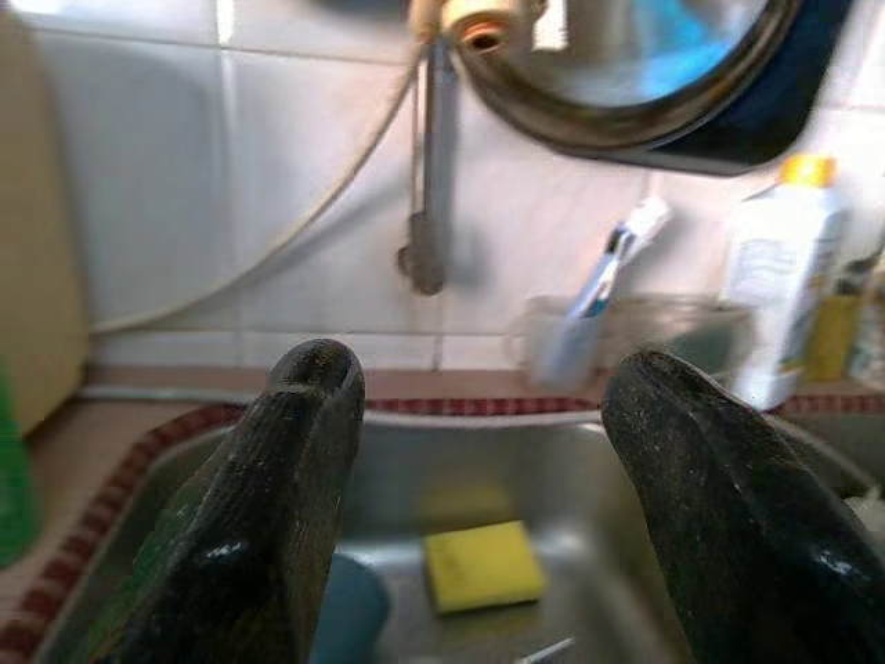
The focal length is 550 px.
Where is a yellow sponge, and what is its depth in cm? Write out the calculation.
Pixel: (487, 566)
Edge pixels: (431, 576), (536, 559)
Apparent size = √((536 - 431)² + (576 - 559)²) = 106 px
Physical size ≈ 9.5 cm
Depth = focal length × physical size / apparent size = 550 × 9.5 / 106 = 49.3 cm
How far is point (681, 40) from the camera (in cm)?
40.6
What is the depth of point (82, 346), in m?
0.444
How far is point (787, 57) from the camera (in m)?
0.457
